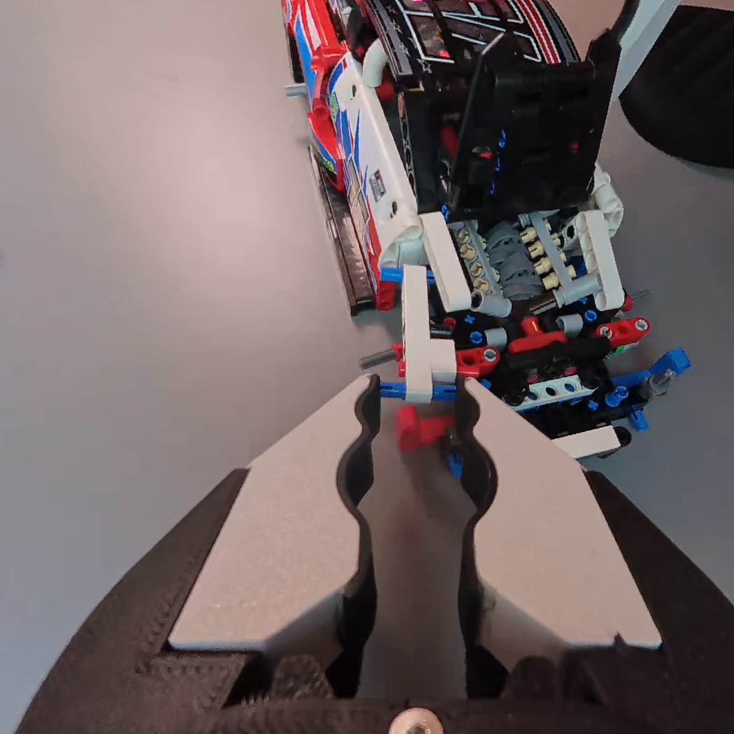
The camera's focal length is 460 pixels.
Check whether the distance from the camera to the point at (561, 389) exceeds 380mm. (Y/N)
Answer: N
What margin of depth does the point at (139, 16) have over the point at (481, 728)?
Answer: 259mm
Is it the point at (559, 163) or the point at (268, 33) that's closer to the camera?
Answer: the point at (559, 163)
